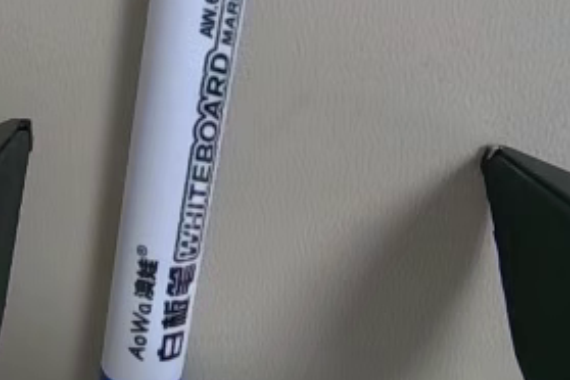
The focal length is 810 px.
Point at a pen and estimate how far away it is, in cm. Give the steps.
Position in the image: (188, 119)
Endpoints: (135, 105), (224, 118)
Size in the image = √((224 − 135)² + (118 − 105)²) = 90 px
True size ≈ 1.4 cm
Distance from the camera = focal length × true size / size in the image = 810 × 1.4 / 90 = 12.6 cm
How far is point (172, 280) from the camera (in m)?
0.128
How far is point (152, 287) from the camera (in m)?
0.128
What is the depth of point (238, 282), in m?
0.138
